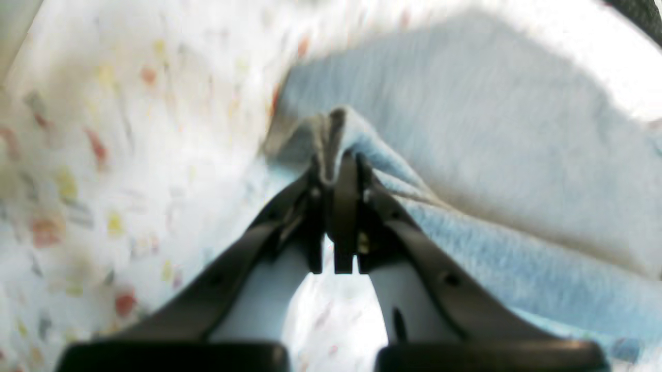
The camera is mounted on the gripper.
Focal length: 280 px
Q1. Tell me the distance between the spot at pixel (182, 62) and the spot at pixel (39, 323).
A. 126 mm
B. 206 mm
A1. B. 206 mm

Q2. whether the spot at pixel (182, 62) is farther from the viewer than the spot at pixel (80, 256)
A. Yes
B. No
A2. A. Yes

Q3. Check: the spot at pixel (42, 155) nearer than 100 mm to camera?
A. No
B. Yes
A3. A. No

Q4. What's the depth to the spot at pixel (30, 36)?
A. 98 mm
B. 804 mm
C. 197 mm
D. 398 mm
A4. C. 197 mm

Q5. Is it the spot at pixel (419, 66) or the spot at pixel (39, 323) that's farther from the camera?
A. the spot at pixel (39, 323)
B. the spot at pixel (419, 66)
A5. B. the spot at pixel (419, 66)

